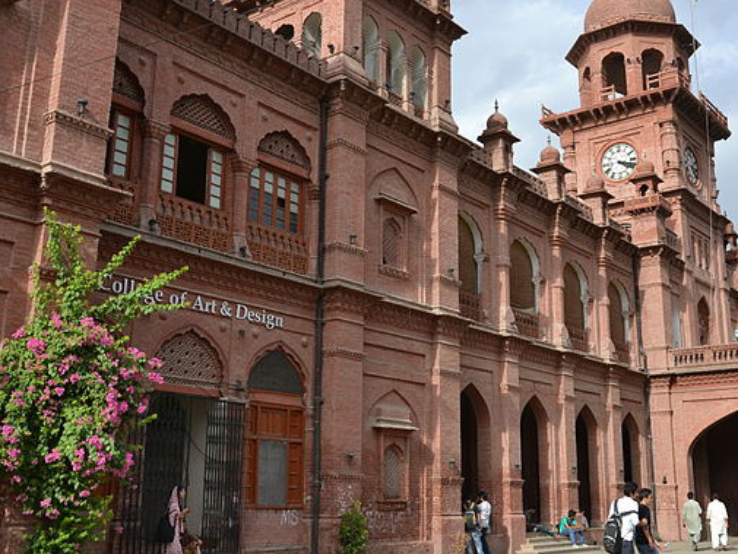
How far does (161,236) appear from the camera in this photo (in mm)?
15748

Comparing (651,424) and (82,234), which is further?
(651,424)

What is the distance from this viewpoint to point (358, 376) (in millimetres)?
18508

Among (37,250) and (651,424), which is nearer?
(37,250)

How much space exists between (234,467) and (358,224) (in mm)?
5906

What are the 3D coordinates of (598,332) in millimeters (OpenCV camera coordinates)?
(7600, 1839, 29440)

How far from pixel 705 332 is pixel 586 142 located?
9509mm

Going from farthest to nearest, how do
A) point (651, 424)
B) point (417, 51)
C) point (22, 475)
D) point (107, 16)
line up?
point (651, 424)
point (417, 51)
point (107, 16)
point (22, 475)

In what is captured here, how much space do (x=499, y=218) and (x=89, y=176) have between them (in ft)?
46.0

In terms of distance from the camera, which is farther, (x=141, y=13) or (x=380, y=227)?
(x=380, y=227)

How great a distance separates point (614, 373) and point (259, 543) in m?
16.9

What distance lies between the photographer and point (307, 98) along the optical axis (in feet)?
63.1

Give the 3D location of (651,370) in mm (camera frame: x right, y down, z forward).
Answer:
(10133, 3360, 31830)

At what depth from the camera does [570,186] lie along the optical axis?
3791 cm

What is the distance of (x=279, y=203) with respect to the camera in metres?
18.3

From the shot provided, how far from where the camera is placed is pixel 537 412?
2614 cm

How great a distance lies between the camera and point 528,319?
26017mm

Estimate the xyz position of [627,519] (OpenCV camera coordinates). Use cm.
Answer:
(353, 331, 1209)

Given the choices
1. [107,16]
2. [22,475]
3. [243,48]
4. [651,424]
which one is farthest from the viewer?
[651,424]

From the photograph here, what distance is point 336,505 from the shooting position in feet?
57.0

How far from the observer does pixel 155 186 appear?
52.4 ft

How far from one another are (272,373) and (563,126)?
25767 mm

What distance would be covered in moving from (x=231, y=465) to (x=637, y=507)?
23.5 feet
